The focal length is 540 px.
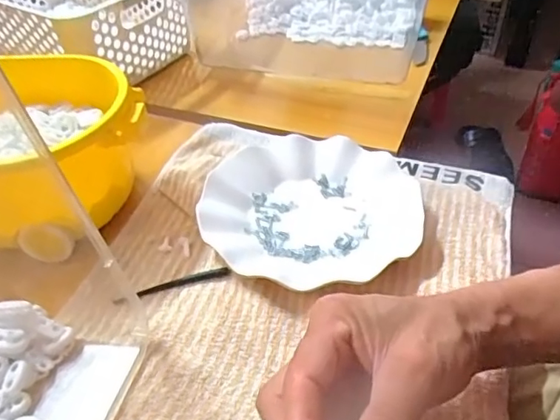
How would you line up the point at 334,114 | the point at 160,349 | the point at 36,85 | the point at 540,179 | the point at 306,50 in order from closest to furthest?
the point at 160,349, the point at 36,85, the point at 334,114, the point at 306,50, the point at 540,179

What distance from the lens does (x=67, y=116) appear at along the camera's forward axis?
1.596ft

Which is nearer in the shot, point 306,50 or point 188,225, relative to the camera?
point 188,225

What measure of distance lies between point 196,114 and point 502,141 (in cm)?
93.7

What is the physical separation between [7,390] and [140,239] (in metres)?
0.15

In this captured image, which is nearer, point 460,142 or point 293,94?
point 293,94

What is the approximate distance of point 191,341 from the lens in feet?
1.24

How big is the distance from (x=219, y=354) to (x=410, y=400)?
16.4 centimetres

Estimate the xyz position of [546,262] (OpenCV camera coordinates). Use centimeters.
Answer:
(60.3, 12.0, 119.2)

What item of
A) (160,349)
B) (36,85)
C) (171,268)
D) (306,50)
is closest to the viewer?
(160,349)

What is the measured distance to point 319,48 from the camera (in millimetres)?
737

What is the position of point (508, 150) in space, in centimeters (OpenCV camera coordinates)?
(56.1, -14.6, 129.7)

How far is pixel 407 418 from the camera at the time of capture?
0.776 ft

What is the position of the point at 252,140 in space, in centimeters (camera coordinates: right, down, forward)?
(-2.8, -7.2, 56.3)

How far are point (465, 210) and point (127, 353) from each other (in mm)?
304

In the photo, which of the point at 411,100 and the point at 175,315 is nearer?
the point at 175,315

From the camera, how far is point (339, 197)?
483 millimetres

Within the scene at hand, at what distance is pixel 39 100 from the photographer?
1.656 ft

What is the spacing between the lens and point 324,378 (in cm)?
25.3

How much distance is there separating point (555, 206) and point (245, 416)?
109.5 cm

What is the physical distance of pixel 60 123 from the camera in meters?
0.48

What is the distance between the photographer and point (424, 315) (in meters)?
0.27

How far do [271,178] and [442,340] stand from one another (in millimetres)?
274
